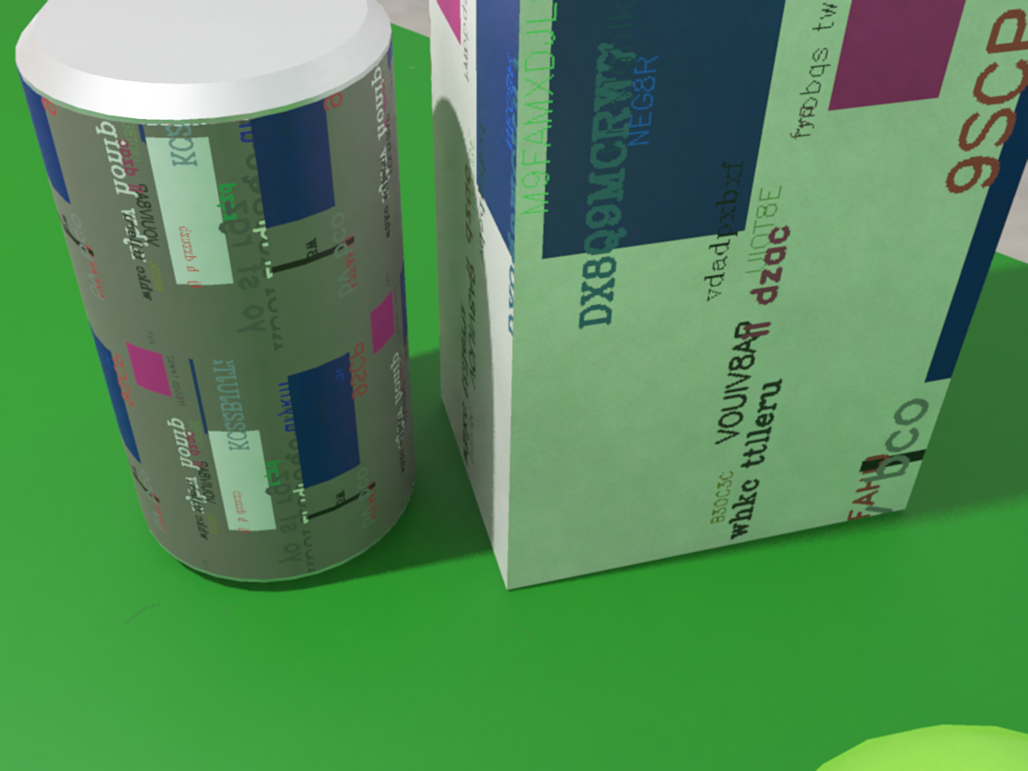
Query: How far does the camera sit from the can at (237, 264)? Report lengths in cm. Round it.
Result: 20 cm.
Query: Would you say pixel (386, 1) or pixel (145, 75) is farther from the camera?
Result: Pixel (386, 1).
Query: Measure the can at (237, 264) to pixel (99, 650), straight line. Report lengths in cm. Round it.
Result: 10 cm.
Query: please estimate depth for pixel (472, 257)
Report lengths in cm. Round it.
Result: 24 cm.
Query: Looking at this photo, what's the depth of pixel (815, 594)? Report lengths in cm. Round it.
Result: 26 cm.
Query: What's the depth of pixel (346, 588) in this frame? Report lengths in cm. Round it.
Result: 26 cm.
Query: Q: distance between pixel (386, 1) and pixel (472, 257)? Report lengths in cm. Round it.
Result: 219 cm.
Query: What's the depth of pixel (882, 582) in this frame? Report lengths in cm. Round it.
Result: 26 cm.
